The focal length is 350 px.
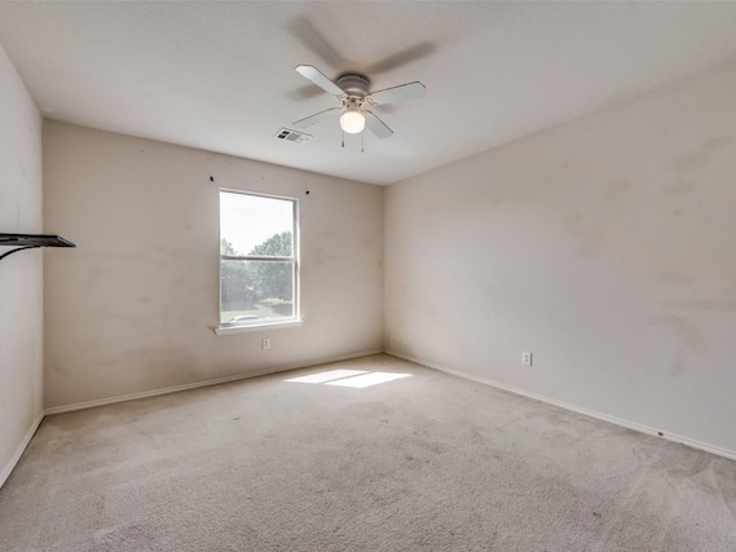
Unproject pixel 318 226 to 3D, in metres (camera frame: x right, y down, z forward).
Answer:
(-0.62, -0.62, 4.39)

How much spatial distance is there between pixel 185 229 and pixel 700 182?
13.7ft

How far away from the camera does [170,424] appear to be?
2708 millimetres

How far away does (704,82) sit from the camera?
2.21m

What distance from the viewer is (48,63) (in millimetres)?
2154

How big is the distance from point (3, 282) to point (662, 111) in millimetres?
4326

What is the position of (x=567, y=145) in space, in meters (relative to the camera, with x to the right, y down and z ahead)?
(1.69, -1.11, 2.92)

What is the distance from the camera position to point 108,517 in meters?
1.70

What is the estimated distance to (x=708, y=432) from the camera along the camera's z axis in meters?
2.22

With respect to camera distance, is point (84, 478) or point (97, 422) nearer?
point (84, 478)

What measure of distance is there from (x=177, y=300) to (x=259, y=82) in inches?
88.2

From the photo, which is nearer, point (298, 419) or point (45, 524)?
point (45, 524)

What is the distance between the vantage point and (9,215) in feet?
7.02

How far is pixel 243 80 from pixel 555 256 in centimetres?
279

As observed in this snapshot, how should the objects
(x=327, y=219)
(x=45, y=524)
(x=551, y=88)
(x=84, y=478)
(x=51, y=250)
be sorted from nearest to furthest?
1. (x=45, y=524)
2. (x=84, y=478)
3. (x=551, y=88)
4. (x=51, y=250)
5. (x=327, y=219)

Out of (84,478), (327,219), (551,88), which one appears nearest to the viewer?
(84,478)

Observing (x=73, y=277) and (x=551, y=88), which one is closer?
(x=551, y=88)

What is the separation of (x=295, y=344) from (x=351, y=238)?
5.07 feet

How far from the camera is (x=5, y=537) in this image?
1570 millimetres

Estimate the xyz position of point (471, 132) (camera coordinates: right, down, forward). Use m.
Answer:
(0.94, -1.30, 3.13)

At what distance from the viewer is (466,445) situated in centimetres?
234

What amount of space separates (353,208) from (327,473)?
11.0ft

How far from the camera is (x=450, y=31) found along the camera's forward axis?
1853mm
